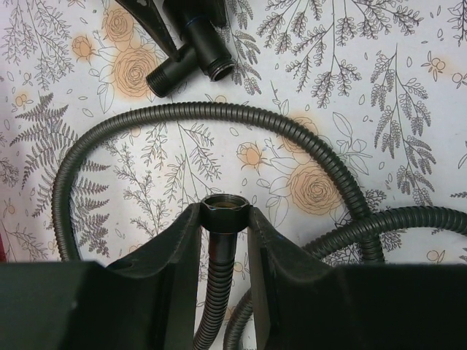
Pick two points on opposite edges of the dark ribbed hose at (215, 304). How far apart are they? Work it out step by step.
True size ≈ 1.2 cm
Edges: (205, 302), (226, 307)
Apparent size = sqrt((226 - 205)^2 + (307 - 302)^2) = 22 px
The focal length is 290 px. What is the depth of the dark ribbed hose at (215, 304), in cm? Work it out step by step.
Depth = focal length * true size / apparent size = 290 * 1.2 / 22 = 15.8 cm
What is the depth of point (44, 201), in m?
0.271
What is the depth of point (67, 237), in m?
0.257
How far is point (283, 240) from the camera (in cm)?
9.7
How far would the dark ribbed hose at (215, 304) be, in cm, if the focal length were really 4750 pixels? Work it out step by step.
Depth = focal length * true size / apparent size = 4750 * 1.2 / 22 = 259.1 cm
